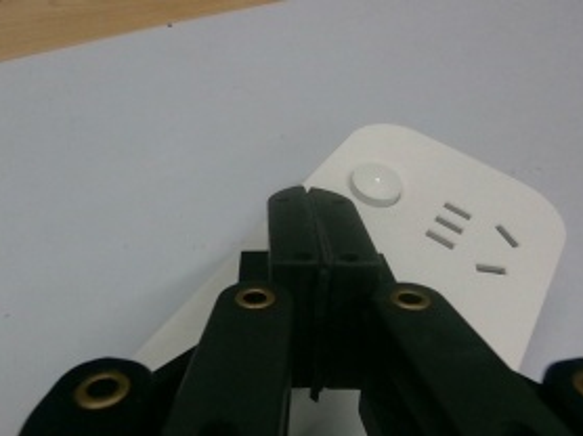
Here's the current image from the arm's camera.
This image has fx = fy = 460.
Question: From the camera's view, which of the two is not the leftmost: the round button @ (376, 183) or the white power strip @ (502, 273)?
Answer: the white power strip

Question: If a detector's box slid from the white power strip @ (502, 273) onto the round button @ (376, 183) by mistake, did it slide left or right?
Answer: left

